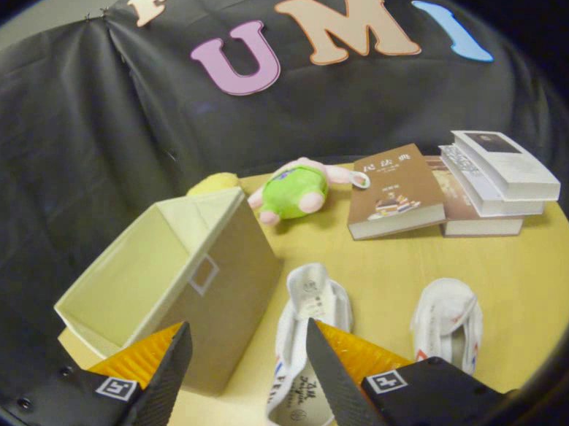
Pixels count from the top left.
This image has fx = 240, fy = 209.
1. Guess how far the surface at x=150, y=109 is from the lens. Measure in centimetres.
Around 81 centimetres
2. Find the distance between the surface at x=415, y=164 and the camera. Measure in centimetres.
Around 43 centimetres
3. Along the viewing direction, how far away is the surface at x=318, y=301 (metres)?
Around 0.23 metres
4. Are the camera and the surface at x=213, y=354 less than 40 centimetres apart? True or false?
True
